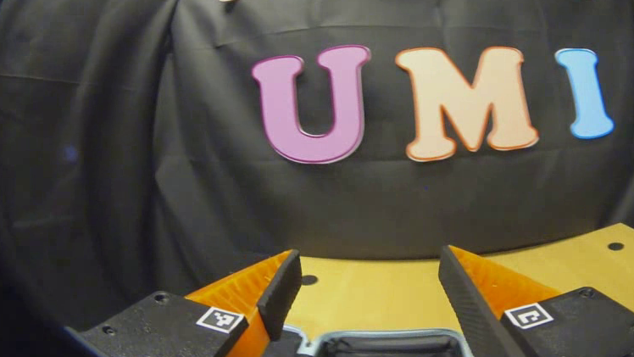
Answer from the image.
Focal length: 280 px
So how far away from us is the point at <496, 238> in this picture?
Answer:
Maybe 23.7in.
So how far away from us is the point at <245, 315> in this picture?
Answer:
Maybe 3.4in.
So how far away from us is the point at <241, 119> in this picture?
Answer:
Maybe 28.7in.
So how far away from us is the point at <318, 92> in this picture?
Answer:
Maybe 25.4in.
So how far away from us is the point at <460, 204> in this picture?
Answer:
Maybe 24.0in.
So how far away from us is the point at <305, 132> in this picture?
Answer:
Maybe 26.6in.
